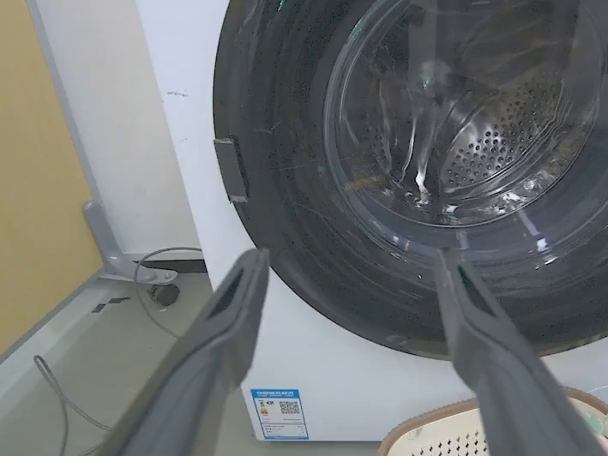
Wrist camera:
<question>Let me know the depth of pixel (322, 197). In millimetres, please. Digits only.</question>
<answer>438</answer>
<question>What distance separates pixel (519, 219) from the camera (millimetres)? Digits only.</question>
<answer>441</answer>
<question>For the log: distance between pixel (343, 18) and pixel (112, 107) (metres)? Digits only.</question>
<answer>0.822</answer>
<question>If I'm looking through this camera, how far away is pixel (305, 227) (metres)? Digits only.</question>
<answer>0.434</answer>
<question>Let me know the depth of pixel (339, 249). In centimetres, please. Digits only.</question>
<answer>44.4</answer>
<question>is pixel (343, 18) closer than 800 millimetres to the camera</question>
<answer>yes</answer>
